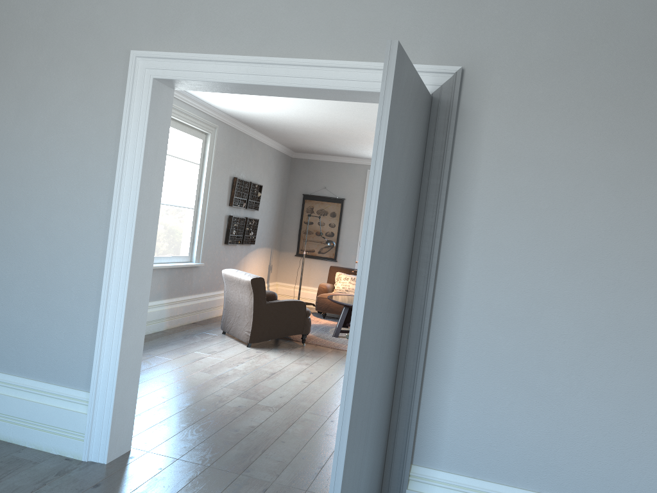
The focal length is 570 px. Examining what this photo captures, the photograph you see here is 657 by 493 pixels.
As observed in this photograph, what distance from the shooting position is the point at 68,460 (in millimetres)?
3024

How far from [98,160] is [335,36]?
1435 millimetres

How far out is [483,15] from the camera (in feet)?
8.53

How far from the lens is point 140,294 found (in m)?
3.14

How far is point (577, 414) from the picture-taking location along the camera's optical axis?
248cm

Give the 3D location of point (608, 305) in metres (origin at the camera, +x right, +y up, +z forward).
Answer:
(1.21, -0.27, 2.46)

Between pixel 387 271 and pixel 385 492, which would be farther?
pixel 385 492

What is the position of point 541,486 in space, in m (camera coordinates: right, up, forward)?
(0.94, -1.07, 2.51)

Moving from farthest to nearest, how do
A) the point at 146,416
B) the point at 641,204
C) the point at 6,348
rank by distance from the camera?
the point at 146,416 → the point at 6,348 → the point at 641,204

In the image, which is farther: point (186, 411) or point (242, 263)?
point (242, 263)

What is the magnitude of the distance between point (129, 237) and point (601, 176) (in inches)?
91.3

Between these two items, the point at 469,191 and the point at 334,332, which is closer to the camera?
the point at 469,191

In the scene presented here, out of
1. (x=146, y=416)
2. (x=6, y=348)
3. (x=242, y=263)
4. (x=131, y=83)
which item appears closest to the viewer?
(x=131, y=83)

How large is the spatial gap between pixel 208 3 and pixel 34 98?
115 centimetres

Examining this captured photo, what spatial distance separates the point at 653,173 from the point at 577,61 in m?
0.59

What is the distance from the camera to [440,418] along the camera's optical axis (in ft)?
8.61

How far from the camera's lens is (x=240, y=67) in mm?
2870

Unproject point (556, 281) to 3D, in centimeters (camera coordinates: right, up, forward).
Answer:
(101, -17, 251)

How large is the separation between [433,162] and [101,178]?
1774 mm

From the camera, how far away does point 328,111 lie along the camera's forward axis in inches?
254

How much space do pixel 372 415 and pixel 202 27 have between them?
6.88ft

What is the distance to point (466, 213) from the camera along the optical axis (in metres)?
2.61

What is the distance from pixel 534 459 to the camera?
8.27 ft
